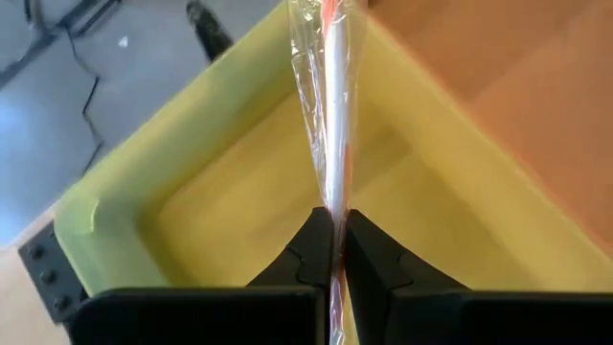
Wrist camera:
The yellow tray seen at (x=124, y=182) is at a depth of 19.0cm.
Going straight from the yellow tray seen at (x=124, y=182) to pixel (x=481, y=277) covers 22.3cm.
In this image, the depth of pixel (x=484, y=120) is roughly 19.5cm.
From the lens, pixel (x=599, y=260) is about 12.1cm away.
